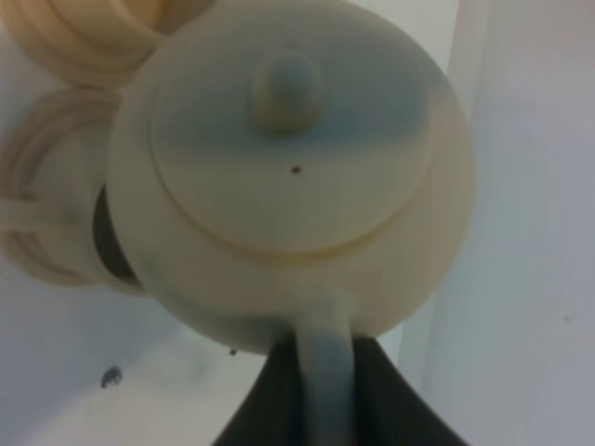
Q1. Is the camera closer to the spot at pixel (99, 83) than to the spot at pixel (284, 120)? Write 1 for yes and 0 for no.
A1. 0

Q2. Tell me how far into the scene the spot at pixel (558, 379) sits, measured from the camera. Tell me briefly.
A2. Depth: 45.6 centimeters.

Q3. How far apart, point to point, are the spot at pixel (558, 379) and the spot at pixel (201, 72)? Tell me briefly.
A3. Somewhere around 43.5 centimeters.

